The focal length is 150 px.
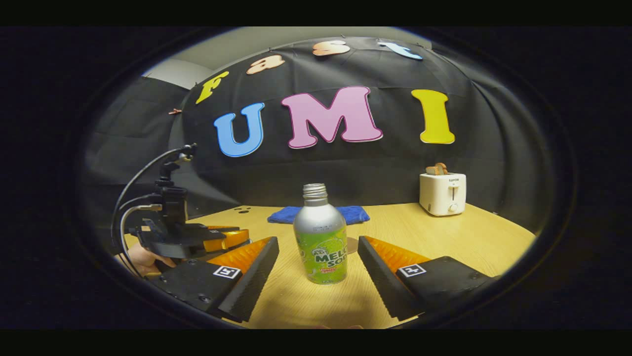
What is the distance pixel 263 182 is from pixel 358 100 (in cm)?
58.3

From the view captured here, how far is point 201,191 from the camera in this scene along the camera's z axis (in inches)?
24.96

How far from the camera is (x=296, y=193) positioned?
66.4 centimetres

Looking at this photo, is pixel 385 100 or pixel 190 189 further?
pixel 190 189

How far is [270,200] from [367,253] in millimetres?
653

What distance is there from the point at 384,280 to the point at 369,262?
36 mm

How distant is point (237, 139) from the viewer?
23.54 inches

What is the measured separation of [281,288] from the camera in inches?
7.41

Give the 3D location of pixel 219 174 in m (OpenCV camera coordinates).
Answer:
(-0.519, -0.093, 0.674)

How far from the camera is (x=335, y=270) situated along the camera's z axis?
18.2 cm

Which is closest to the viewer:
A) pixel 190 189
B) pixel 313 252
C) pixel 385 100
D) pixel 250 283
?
pixel 250 283

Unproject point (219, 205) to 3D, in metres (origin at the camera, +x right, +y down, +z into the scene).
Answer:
(-0.557, 0.104, 0.717)

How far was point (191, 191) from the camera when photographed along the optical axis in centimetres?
59.5

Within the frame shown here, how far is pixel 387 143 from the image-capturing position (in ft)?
1.666

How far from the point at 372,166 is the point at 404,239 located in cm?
35.3

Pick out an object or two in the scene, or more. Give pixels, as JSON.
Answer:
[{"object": "water bottle", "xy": [320, 235]}]

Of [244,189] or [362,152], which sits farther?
[244,189]

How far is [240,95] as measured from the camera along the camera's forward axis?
511mm
